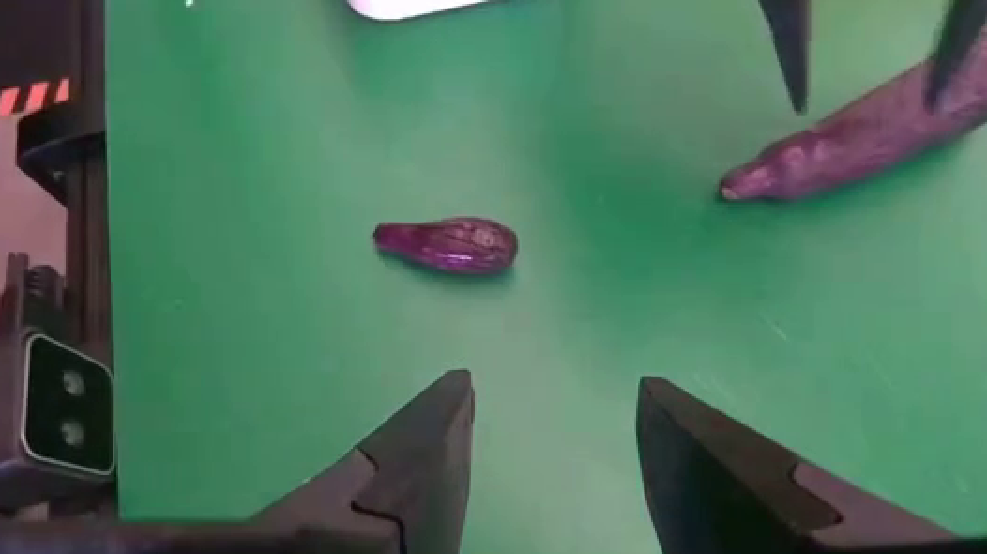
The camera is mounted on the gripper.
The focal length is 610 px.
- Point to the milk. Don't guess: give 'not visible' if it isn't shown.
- not visible
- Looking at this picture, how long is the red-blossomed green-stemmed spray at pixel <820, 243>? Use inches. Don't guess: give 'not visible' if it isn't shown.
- not visible
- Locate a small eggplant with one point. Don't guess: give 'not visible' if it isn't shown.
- <447, 243>
